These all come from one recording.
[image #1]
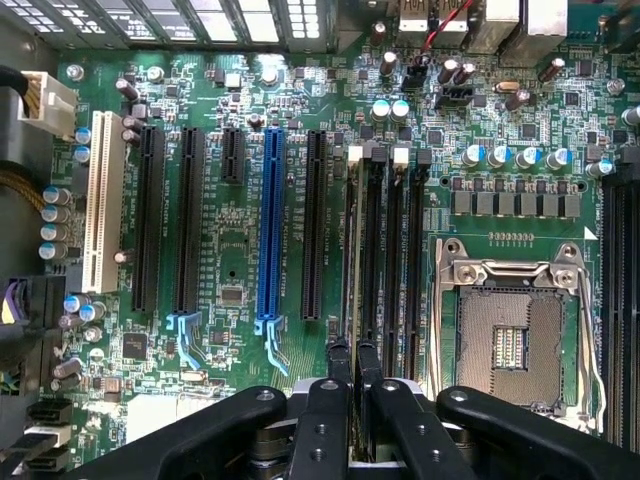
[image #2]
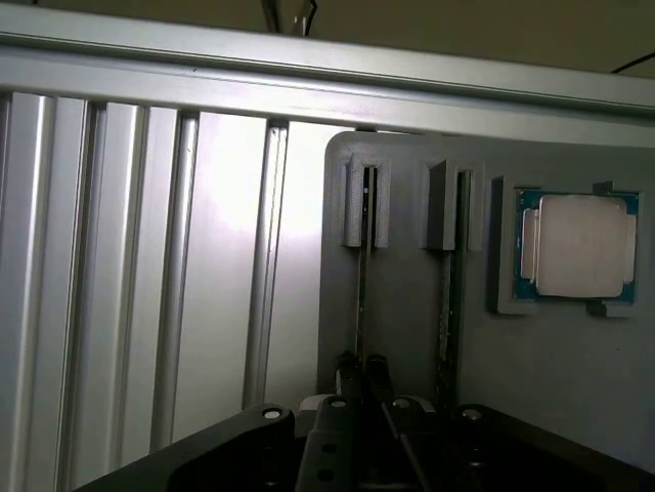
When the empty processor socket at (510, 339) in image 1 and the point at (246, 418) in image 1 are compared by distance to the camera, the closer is the point at (246, 418) in image 1.
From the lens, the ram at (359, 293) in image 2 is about 16.9 centimeters away.
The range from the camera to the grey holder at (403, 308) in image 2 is 17.3 centimeters.
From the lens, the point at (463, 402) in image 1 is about 10.1 centimeters away.
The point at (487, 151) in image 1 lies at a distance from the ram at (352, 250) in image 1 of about 8.2 centimeters.
